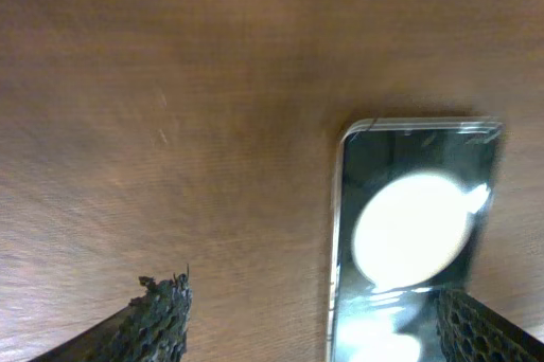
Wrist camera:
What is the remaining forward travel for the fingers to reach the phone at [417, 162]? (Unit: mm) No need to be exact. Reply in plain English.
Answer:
Around 56 millimeters forward.
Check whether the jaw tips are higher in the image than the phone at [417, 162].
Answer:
No.
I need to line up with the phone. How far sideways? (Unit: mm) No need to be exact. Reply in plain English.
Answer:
39 millimeters to the right or so.
